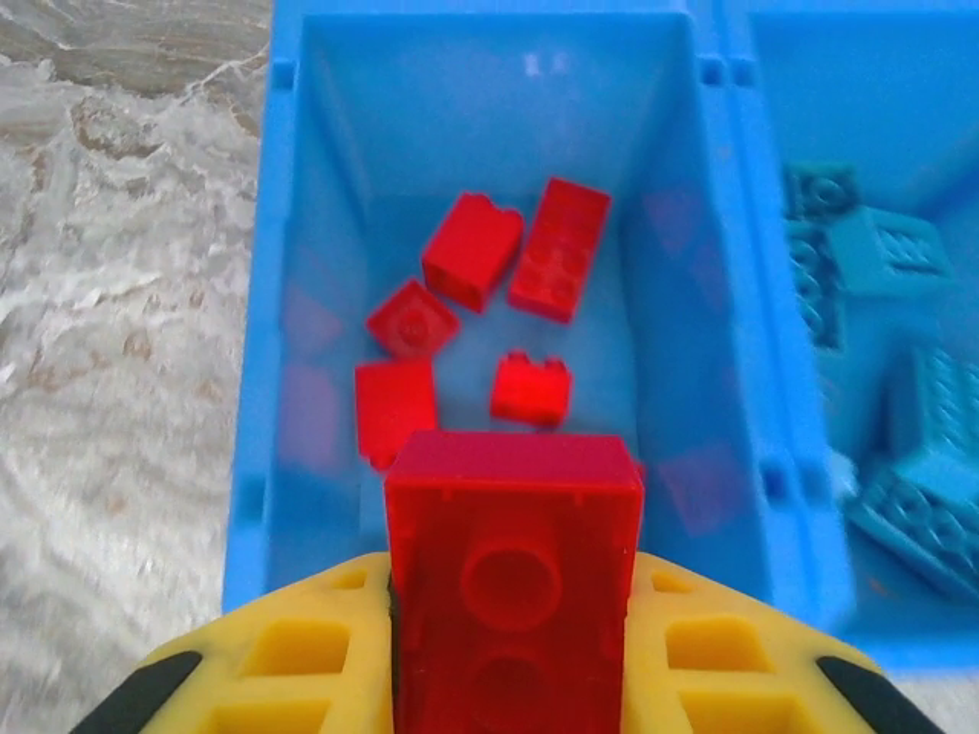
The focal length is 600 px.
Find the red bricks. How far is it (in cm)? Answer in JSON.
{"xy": [474, 253], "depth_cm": 26.1}
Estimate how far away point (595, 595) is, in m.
0.077
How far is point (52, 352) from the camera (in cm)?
28.1
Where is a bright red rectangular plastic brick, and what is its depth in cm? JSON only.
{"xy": [513, 505], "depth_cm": 7.6}
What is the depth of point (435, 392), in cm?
25.0
